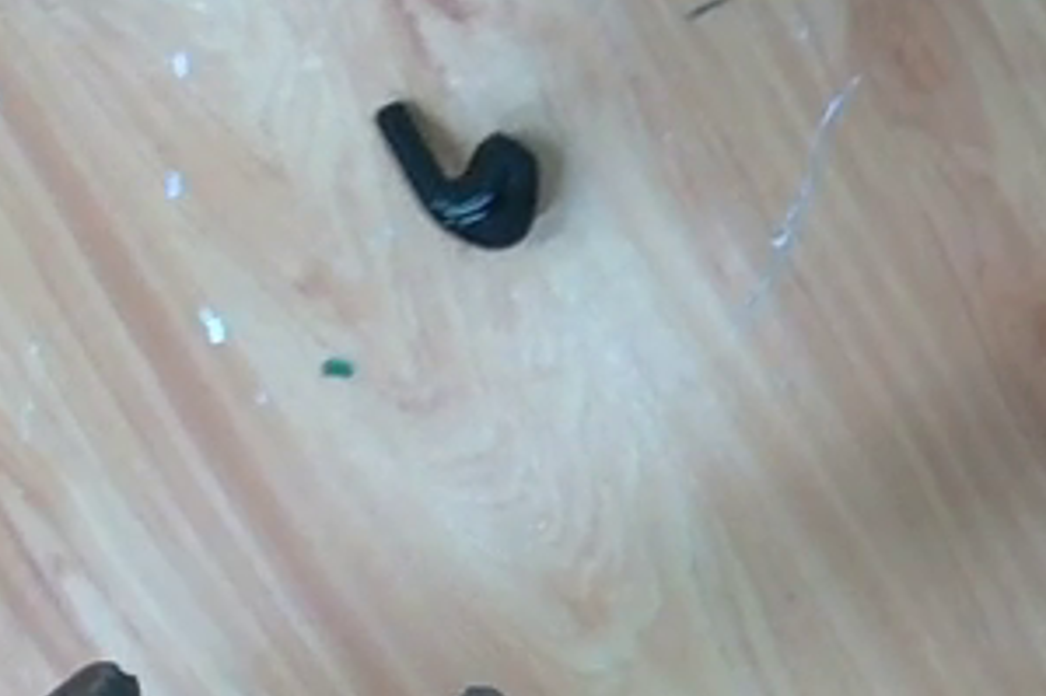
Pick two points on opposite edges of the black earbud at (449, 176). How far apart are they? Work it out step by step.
Actual size ~ 2.4 cm
Edge pixels: (395, 160), (535, 204)
Apparent size = sqrt((535 - 395)**2 + (204 - 160)**2) = 147 px
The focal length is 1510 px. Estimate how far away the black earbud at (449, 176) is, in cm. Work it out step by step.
Distance = focal length * actual size / apparent size = 1510 * 2.4 / 147 = 24.7 cm
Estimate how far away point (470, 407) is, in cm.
26.5
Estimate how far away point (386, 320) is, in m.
0.264
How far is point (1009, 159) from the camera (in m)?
0.218
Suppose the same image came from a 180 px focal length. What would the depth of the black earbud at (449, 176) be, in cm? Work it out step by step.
Distance = focal length * actual size / apparent size = 180 * 2.4 / 147 = 2.9 cm
